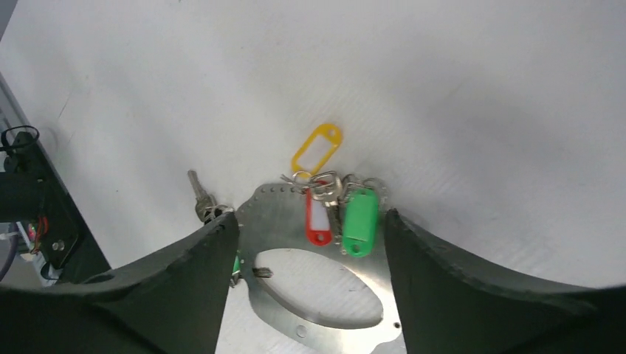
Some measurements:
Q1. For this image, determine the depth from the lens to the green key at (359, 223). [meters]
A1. Approximately 0.228 meters

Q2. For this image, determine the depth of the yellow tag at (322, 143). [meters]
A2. Approximately 0.248 meters

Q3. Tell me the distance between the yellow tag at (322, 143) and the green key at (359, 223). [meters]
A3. Approximately 0.068 meters

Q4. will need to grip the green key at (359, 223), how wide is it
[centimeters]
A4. Approximately 2.3 centimeters

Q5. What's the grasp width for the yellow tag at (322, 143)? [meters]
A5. Approximately 0.024 meters

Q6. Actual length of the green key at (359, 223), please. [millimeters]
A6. Approximately 50 millimeters

